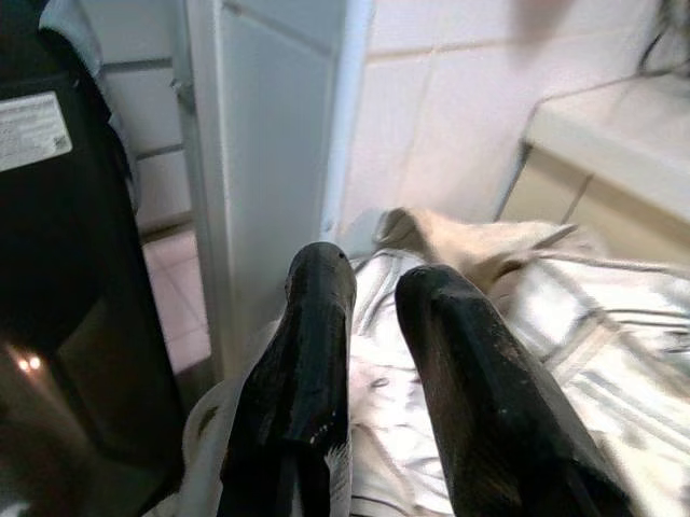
Input: What's the depth to point (520,127)? [mm]
Output: 322
Input: Compared to point (339,330), how much farther from the lens is point (573,27)? [mm]
Output: 215
Input: Measure the straight-line distance from point (339,330) to point (573,27). [mm]
Output: 309
